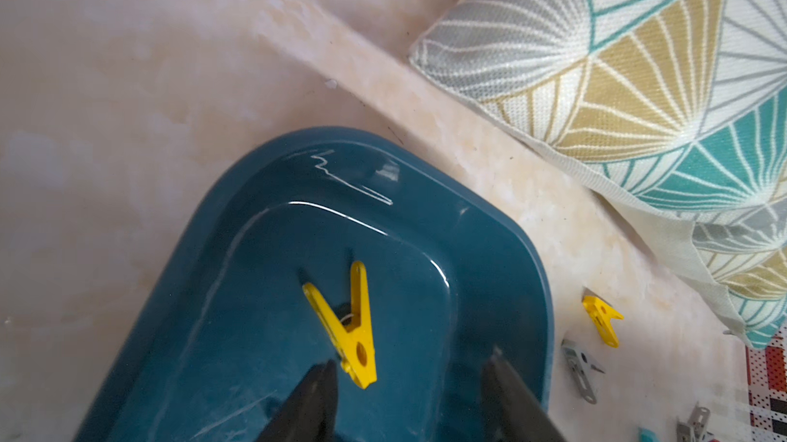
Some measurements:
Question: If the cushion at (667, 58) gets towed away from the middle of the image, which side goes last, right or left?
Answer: left

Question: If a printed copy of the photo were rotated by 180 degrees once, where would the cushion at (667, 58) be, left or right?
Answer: left

